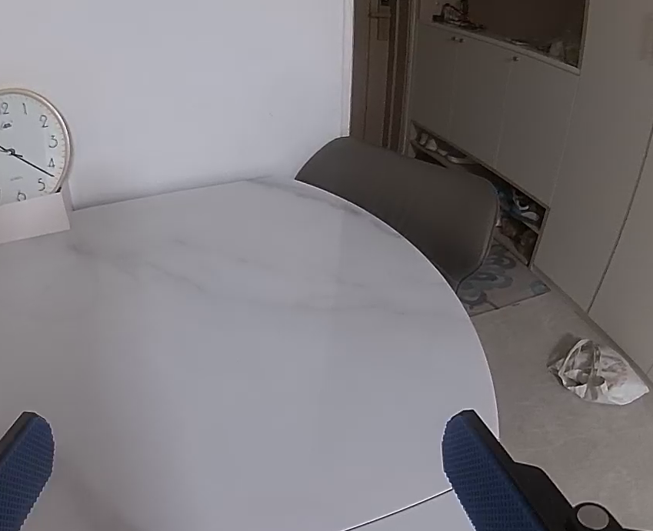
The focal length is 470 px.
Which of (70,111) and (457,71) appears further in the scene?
(457,71)

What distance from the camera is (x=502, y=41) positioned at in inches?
78.86

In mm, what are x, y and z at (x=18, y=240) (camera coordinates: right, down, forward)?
(-605, -56, 800)

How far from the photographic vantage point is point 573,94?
1.701 metres

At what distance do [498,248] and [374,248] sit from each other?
1667mm

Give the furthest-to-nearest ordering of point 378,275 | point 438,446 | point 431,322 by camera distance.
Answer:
point 378,275
point 431,322
point 438,446

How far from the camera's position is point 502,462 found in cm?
8.7

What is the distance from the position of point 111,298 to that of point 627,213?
1.787 metres

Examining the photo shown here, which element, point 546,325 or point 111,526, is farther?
point 546,325

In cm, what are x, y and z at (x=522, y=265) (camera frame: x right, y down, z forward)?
(96.8, -0.9, 220.0)

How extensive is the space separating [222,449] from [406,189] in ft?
2.154

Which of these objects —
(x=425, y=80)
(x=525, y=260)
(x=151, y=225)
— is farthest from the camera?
(x=425, y=80)

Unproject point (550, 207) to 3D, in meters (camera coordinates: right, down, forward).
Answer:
(1.023, -0.264, 1.982)

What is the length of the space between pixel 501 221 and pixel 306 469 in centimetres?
216.2

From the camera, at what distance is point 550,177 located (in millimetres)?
1946

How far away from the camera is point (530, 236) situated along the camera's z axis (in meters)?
2.181

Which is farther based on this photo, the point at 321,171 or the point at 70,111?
the point at 321,171

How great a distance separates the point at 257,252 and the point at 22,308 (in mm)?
407

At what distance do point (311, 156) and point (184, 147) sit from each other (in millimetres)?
304

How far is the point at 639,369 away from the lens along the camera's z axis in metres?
1.597

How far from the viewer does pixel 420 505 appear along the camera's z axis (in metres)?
0.449

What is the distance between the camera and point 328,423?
533 millimetres

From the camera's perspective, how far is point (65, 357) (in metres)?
0.573
